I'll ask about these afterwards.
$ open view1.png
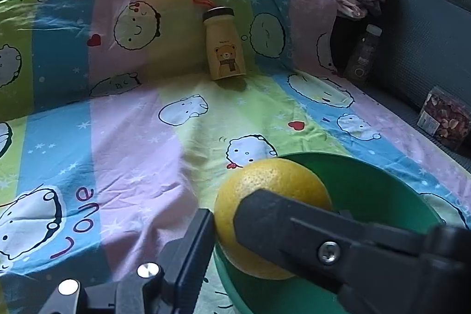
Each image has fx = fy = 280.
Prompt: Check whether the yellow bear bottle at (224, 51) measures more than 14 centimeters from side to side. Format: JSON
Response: {"estimate": false}

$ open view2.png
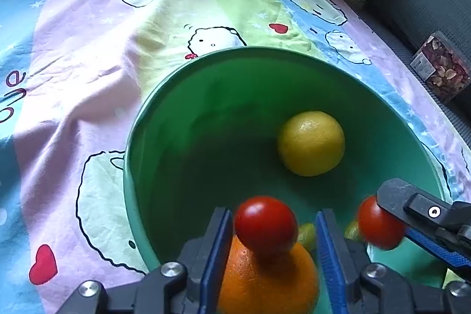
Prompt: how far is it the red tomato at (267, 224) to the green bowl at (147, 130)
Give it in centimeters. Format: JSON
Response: {"estimate_cm": 7.6}

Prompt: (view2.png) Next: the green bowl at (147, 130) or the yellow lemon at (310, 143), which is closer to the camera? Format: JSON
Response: {"estimate": "green bowl"}

